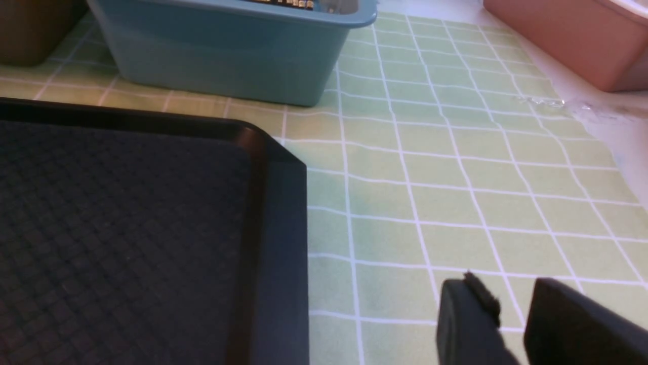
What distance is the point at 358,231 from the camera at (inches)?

It's roughly 11.1 in from the lens.

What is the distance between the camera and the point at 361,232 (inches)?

Looks like 11.1 in.

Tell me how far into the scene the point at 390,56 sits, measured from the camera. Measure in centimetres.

Approximately 46.9 cm.

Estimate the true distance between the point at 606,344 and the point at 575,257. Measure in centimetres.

Estimated: 22.6 cm.

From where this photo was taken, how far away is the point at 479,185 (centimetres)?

It's roughly 32.7 cm from the lens.

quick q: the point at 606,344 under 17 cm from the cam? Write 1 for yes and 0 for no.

1

